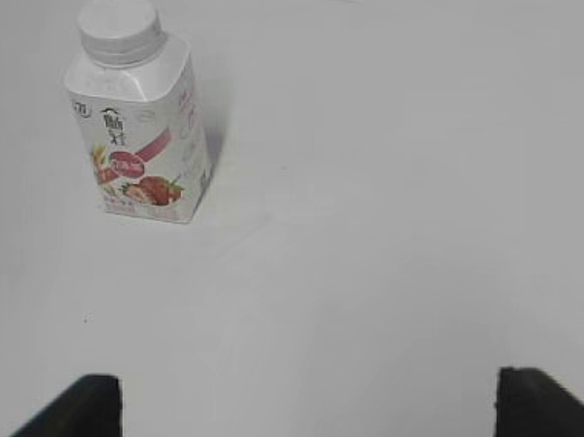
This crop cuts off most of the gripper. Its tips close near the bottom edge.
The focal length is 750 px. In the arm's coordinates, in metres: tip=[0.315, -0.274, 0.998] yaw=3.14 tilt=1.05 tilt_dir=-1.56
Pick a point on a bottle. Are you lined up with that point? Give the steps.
Bottle: at (134, 115)
Where the gripper would land if lowered straight down: below the picture
Gap right in the picture ≈ -0.086 m
Gap up in the picture ≈ 0.235 m
Picture right, in the arm's axes = (cos(yaw), sin(yaw)) = (cos(3.14), sin(3.14)) = (-1.000, 0.002)
Picture up, in the arm's axes = (-sin(yaw), cos(yaw)) = (-0.002, -1.000)
Move = gap right · picture right + gap up · picture up = -0.086 · (-1.000, 0.002) + 0.235 · (-0.002, -1.000) = (0.086, -0.235) m
Target = tip + move = (0.315, -0.274) + (0.086, -0.235) = (0.401, -0.509) m
Length of the move = √(0.086² + (-0.235)²) = 0.250 m
Lined up (within 0.02 m)? 0.250 ≥ 0.02, so no
